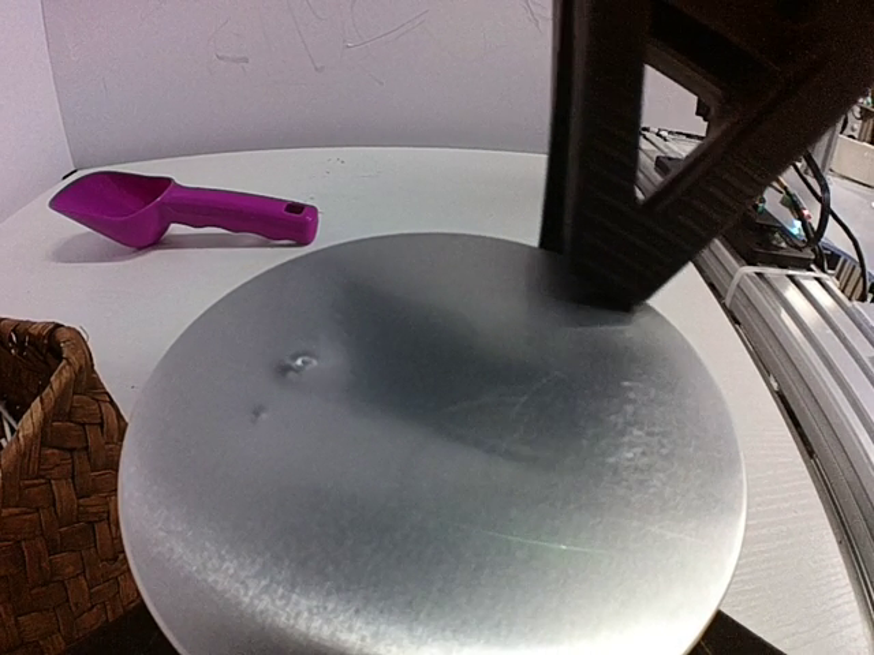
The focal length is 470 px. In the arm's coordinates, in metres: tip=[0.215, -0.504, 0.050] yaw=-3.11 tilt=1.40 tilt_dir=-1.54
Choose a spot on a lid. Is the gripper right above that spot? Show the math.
Lid: at (451, 466)
Going straight down, the gripper lands at: (422, 558)
Offset right in the image ~ 0.004 m
Offset up in the image ~ -0.016 m (as if seen from straight overhead; perspective puts the point's pixel above the landing spot)
Image right, in the arm's axes = (cos(yaw), sin(yaw)) = (cos(-3.11), sin(-3.11)) = (-1.000, -0.032)
Image up, in the arm's axes = (-sin(yaw), cos(yaw)) = (0.032, -1.000)
Move = offset right * image right + offset up * image up = 0.004 * (-1.000, -0.032) + (-0.016) * (0.032, -1.000) = (-0.005, 0.016) m
Target = tip + move = (0.215, -0.504) + (-0.005, 0.016) = (0.210, -0.488) m
Length of the move = sqrt((-0.005)**2 + 0.016**2) = 0.017 m
Lined up (within 0.02 m)? 0.017 < 0.02, so yes
